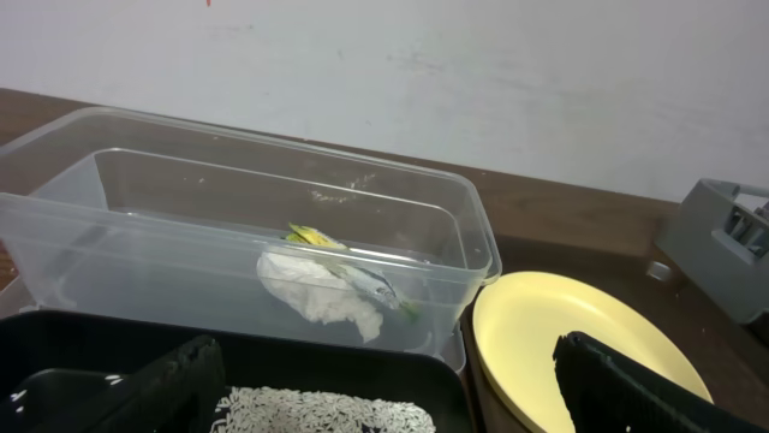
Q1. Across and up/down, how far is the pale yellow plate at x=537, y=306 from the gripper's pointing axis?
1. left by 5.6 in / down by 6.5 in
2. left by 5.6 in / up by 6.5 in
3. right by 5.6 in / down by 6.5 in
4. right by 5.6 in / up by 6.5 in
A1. 3. right by 5.6 in / down by 6.5 in

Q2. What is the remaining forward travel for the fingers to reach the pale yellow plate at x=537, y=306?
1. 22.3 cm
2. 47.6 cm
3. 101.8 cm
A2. 1. 22.3 cm

